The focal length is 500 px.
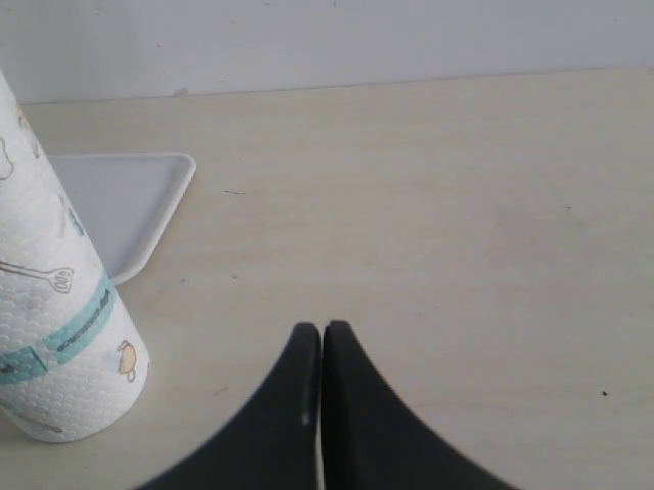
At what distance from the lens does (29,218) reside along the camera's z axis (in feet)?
0.720

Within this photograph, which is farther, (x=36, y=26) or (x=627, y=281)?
(x=36, y=26)

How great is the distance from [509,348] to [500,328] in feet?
0.053

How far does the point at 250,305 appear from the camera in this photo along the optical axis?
1.147 ft

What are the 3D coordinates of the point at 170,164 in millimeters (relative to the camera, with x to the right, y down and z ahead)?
(-157, -60, 512)

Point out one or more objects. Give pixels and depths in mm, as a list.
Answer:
- tray (134,203): 463 mm
- roll (51,328): 241 mm

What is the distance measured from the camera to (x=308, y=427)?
0.075 meters

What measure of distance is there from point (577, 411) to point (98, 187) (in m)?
0.439

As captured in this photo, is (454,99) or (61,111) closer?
(454,99)

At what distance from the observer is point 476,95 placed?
58.9 cm

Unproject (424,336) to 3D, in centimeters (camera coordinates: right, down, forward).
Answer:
(6.2, 7.0, 31.4)

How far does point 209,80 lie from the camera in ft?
2.154

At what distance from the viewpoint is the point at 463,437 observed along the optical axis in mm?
261

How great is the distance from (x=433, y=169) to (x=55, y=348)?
1.111 feet

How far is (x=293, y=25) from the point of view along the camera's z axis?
0.606 metres

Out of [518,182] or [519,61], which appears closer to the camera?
[518,182]

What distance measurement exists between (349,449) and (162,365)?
27.4 cm

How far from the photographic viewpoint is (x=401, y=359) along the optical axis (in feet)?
0.992
